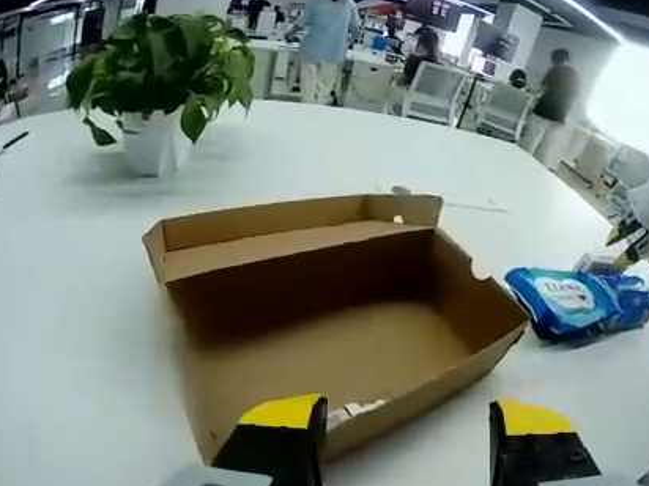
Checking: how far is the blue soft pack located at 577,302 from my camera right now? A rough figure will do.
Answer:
Approximately 35 centimetres.
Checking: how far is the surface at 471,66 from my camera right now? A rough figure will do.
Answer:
Approximately 307 centimetres.
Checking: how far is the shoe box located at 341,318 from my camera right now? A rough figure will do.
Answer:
Approximately 35 centimetres.
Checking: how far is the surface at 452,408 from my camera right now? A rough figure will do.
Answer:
Approximately 27 centimetres.
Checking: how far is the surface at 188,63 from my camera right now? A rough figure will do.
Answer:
Approximately 43 centimetres.
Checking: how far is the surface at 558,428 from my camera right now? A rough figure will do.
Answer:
Approximately 7 centimetres.
